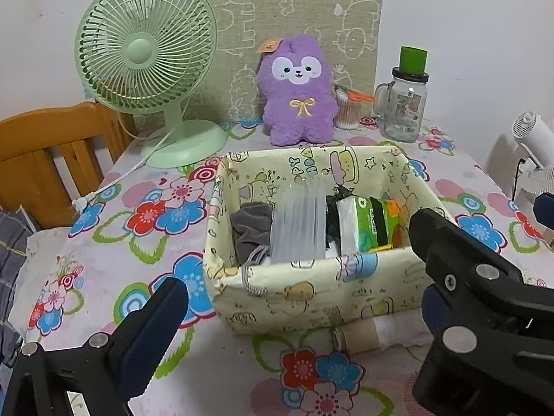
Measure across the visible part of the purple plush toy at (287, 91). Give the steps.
Actual span ≈ 12.9 cm
Edges: (263, 95), (332, 86)
Span in pixels = sqrt((332 - 263)^2 + (95 - 86)^2) = 70 px
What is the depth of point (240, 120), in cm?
61.4
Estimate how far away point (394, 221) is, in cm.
28.8
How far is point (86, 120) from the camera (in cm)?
50.1
